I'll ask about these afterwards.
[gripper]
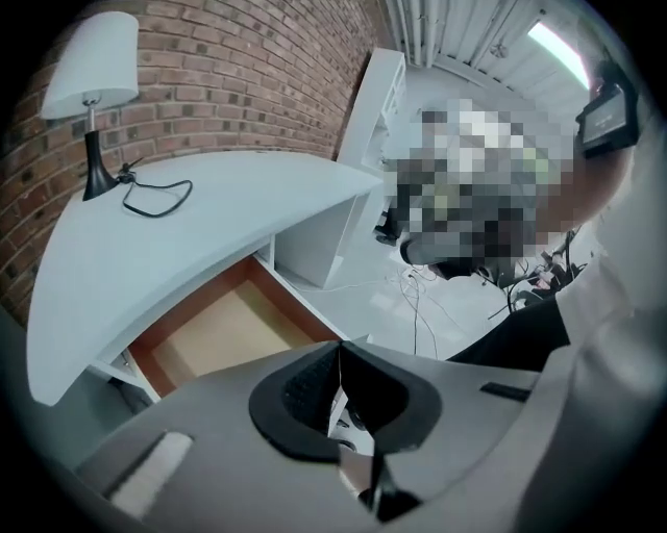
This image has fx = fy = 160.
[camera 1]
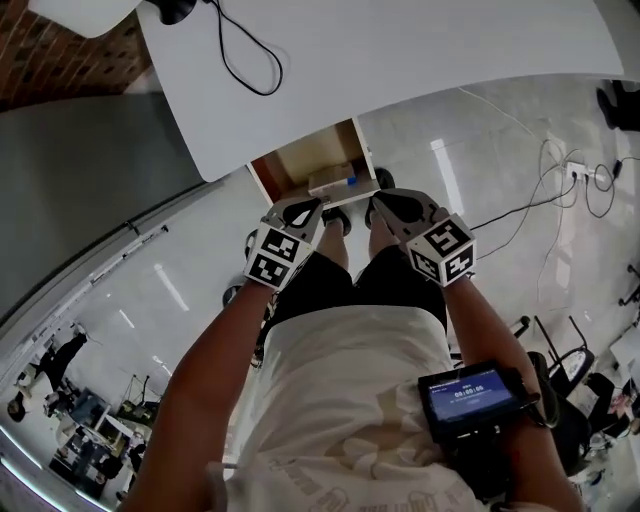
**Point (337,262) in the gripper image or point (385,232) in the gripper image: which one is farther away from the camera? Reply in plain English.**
Of point (337,262) in the gripper image and point (385,232) in the gripper image, the camera is farther from point (385,232) in the gripper image.

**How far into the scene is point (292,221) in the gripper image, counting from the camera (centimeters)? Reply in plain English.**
The z-distance from the camera to point (292,221) in the gripper image is 20.3 cm.

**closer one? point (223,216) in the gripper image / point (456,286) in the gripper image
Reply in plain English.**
Weighing point (223,216) in the gripper image against point (456,286) in the gripper image for camera distance, the nearer is point (223,216) in the gripper image.

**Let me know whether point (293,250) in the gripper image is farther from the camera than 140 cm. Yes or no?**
No

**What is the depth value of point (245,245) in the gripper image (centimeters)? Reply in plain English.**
Point (245,245) in the gripper image has a depth from the camera of 14.6 cm.

